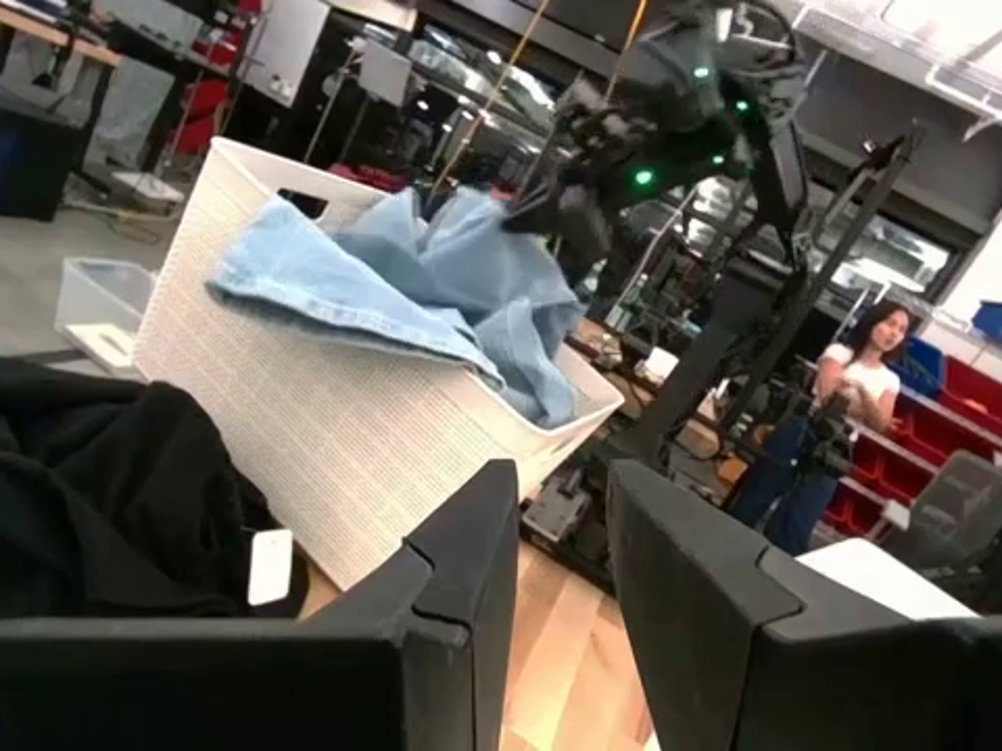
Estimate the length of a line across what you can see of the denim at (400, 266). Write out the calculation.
Physical size ≈ 26.5 cm
Edge pixels: (262, 213), (566, 331)
Apparent size = √((566 - 262)² + (331 - 213)²) = 326 px
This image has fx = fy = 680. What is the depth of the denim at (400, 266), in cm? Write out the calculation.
Depth = focal length · physical size / apparent size = 680 · 26.5 / 326 = 55.3 cm
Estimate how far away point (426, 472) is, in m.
0.496
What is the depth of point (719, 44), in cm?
51.8
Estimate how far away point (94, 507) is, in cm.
40.3
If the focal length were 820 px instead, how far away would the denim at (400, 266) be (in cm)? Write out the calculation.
Depth = focal length · physical size / apparent size = 820 · 26.5 / 326 = 66.7 cm
